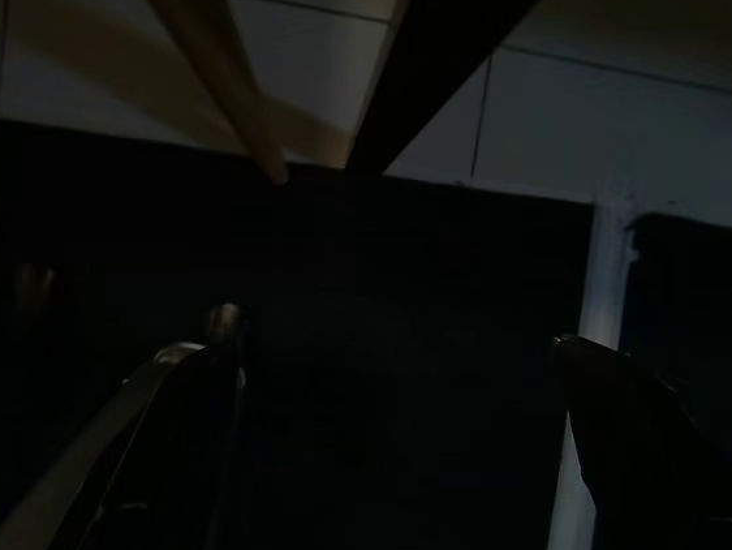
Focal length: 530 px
farther from camera (the point at 107,492 vs the point at 119,87) - the point at 119,87
measured depth of the point at 485,493 - 71.4 cm
the point at 287,278 camera depth - 66.1 cm
